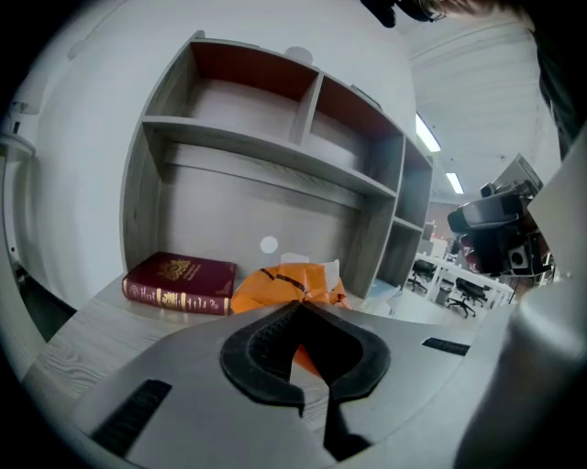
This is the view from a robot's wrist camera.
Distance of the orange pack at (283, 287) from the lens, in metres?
It's 0.118m away.

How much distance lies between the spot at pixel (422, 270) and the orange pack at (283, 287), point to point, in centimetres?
approx 318.3cm

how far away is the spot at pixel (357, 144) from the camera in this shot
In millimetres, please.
Around 411mm.

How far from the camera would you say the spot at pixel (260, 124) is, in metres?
Roughly 0.305m from the viewpoint.

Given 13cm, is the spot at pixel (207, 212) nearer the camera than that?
No

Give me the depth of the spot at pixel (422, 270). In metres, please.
The camera is 2.083m from the spot at pixel (422, 270).

